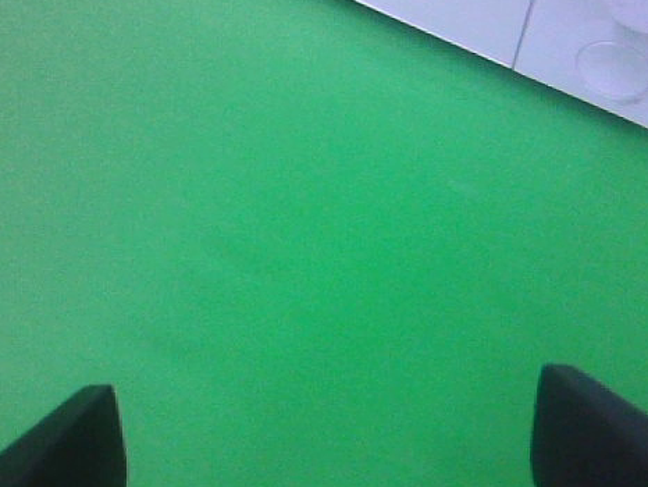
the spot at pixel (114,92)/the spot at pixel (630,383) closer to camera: spot at pixel (630,383)
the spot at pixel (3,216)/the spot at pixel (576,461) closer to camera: spot at pixel (576,461)
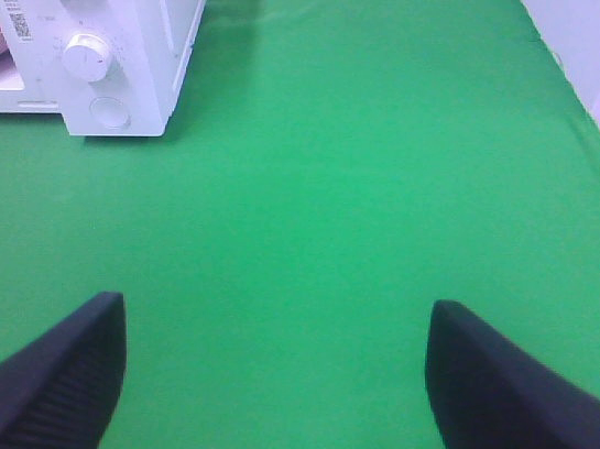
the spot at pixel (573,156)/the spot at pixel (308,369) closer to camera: spot at pixel (308,369)
